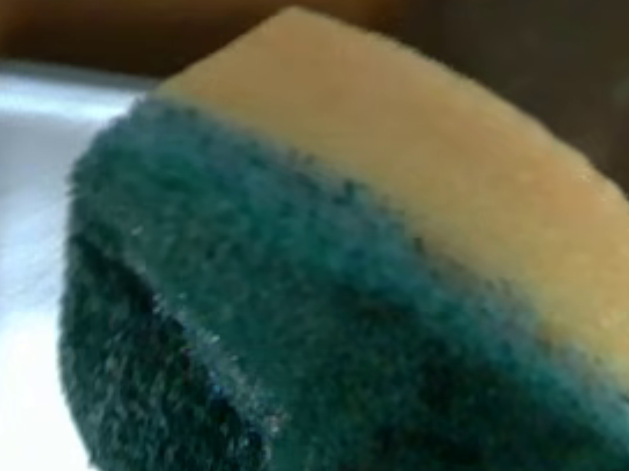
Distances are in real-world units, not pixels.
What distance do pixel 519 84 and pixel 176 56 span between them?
0.441 feet

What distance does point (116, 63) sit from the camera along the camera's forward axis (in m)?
0.306

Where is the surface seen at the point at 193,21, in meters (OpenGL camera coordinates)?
(-0.047, 0.083, -0.301)

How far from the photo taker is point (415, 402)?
73mm

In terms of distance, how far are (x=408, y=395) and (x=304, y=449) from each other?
0.012m

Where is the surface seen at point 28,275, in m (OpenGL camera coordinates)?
(-0.121, -0.018, -0.322)

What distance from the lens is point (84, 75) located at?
1.004ft

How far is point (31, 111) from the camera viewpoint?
1.019 feet

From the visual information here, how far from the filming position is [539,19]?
0.947 ft

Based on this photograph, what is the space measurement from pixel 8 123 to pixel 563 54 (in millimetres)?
222

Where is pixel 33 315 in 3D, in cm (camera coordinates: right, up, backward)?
(-12.1, -3.5, -32.5)

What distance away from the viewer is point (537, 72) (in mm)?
292

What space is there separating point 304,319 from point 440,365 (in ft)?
0.047

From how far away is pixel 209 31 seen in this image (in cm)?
30.0

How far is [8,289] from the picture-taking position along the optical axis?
32.4cm

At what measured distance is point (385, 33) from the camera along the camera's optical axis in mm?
294
